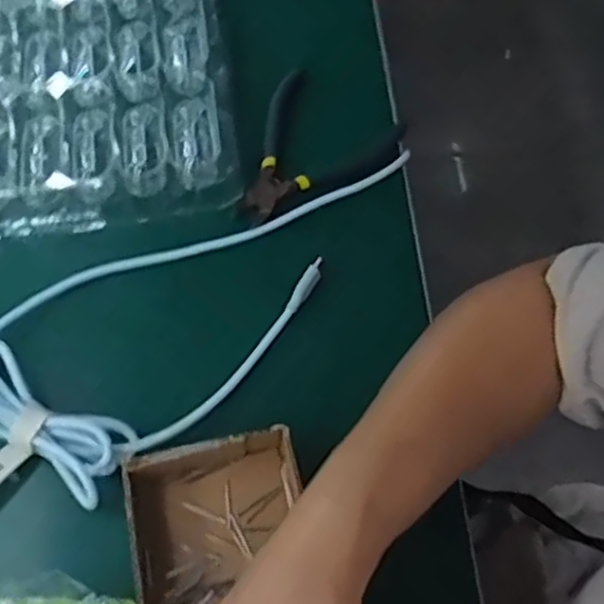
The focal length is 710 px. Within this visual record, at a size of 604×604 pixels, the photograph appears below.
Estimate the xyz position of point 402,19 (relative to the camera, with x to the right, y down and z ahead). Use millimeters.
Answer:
(225, -634, 1576)

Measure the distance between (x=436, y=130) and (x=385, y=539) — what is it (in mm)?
1545

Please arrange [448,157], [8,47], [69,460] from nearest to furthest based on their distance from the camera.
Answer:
[69,460] → [8,47] → [448,157]

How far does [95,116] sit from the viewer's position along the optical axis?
0.439m

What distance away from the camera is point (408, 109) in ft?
5.503

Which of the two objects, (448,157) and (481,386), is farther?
(448,157)

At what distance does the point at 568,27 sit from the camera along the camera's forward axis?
1.596 metres

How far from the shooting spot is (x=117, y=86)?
0.460m

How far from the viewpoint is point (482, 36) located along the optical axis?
1546 millimetres

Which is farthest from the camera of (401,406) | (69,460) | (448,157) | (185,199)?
(448,157)

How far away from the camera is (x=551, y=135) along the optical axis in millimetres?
1617

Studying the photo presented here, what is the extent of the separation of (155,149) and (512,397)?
0.255 metres

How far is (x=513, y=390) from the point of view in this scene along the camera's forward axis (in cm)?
34.1

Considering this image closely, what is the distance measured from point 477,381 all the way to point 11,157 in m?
0.300

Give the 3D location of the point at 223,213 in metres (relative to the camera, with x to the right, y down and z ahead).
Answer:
(-0.047, -0.053, 0.421)

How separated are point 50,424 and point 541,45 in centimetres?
150.3

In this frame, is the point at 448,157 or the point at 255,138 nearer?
the point at 255,138

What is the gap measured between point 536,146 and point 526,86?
140 millimetres

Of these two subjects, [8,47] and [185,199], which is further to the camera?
[8,47]

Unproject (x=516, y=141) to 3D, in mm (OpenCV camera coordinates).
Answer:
(497, -373, 1657)

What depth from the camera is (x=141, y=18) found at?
48.3 cm

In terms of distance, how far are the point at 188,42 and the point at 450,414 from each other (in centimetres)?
31.6

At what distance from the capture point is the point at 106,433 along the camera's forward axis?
0.346 metres
